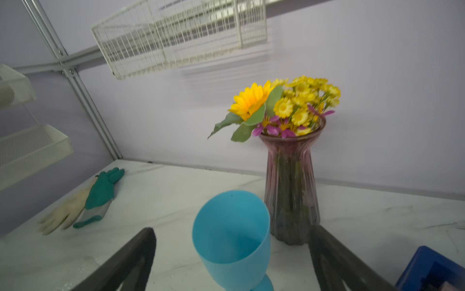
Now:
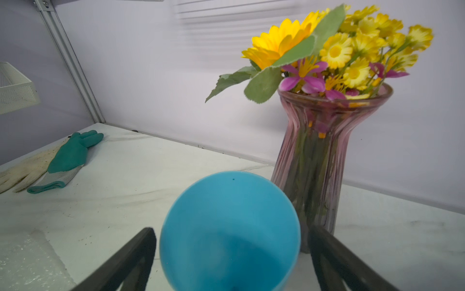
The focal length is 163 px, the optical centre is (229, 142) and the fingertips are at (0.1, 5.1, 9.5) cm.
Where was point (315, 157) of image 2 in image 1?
[288, 172]
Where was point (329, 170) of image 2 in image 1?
[301, 179]
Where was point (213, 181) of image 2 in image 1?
[218, 201]
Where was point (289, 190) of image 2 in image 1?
[276, 196]
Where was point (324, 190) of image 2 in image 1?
[301, 193]
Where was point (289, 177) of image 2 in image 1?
[275, 187]
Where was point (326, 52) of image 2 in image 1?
[277, 108]
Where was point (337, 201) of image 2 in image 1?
[314, 200]
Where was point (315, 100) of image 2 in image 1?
[276, 139]
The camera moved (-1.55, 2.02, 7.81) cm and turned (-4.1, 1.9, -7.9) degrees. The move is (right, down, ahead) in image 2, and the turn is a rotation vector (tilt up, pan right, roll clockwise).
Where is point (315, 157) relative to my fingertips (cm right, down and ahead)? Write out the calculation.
Same point in image 1: (288, 172)
Lens distortion: small
Corrected for the turn = (288, 172) rotated by (4.1, -1.9, 7.9) degrees = (278, 167)
Parallax in x = 278 - 315 = -37 px
Pixels from centre = 278 - 229 = 49 px
Depth = (focal length * move right - pixels from centre * move ahead) / parallax = (163 * (-1.55) - 49 * 7.81) / (-37) = (-252.65 - 382.69) / (-37) = -635.34 / (-37) = 17.2 cm
Right of the camera = (x - centre x) * depth / focal length = (315 - 229) * 17.2 / 163 = 9.1 cm
Down from the camera = (y - centre y) * depth / focal length = (157 - 142) * 17.2 / 163 = 1.6 cm
From the fingertips = (right, down, depth) - fingertips = (9.1, 1.6, 17.2) - (0.1, 5.1, 9.5) = (9.0, -3.5, 7.7) cm
Would the fingertips close on that exact spot? no
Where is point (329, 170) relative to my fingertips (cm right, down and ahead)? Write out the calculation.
Same point in image 1: (301, 179)
Lens distortion: small
Corrected for the turn = (301, 179) rotated by (4.1, -1.9, 7.9) degrees = (289, 175)
Parallax in x = 289 - 329 = -40 px
Pixels from centre = 289 - 229 = 60 px
Depth = (focal length * move right - pixels from centre * move ahead) / parallax = (163 * (-1.55) - 60 * 7.81) / (-40) = (-252.65 - 468.6) / (-40) = -721.25 / (-40) = 18.0 cm
Right of the camera ≈ 11.0 cm
Down from the camera ≈ 2.9 cm
From the fingertips = (right, down, depth) - fingertips = (11.0, 2.9, 18.0) - (0.1, 5.1, 9.5) = (10.9, -2.2, 8.5) cm
Would the fingertips close on that exact spot? no
